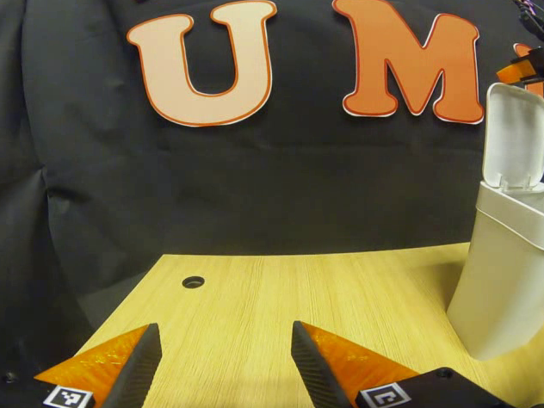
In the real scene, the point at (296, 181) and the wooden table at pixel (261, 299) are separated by 29.3 centimetres, point to point.
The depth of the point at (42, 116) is 42.4 centimetres.
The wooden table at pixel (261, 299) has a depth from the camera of 54.0 centimetres.
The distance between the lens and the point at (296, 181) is 59.8 centimetres.
